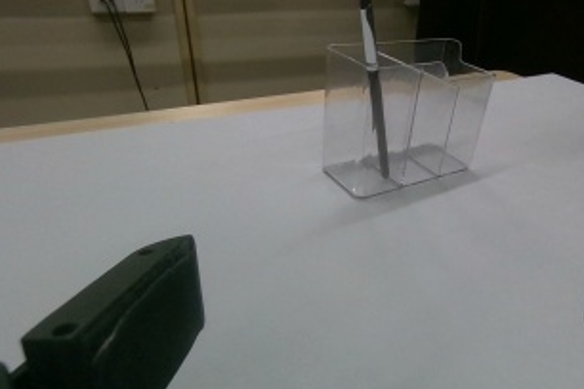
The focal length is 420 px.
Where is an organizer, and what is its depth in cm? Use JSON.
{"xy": [436, 88], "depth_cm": 29.9}
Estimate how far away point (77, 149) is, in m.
0.35
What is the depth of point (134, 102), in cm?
134.9
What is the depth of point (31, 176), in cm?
31.2
